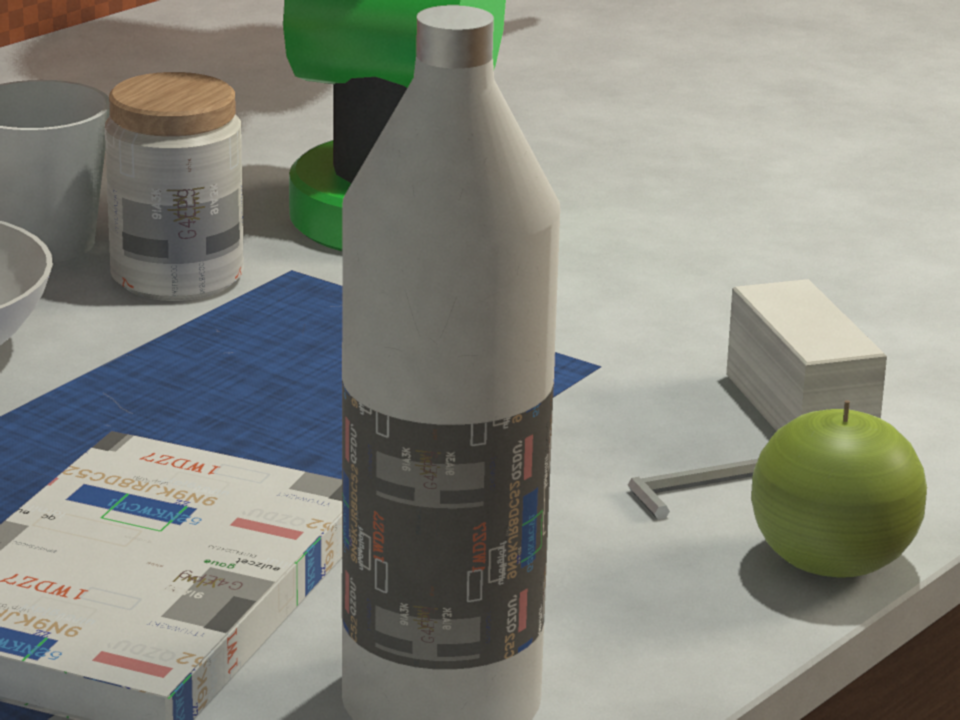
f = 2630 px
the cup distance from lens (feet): 5
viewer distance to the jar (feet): 5
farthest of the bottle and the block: block
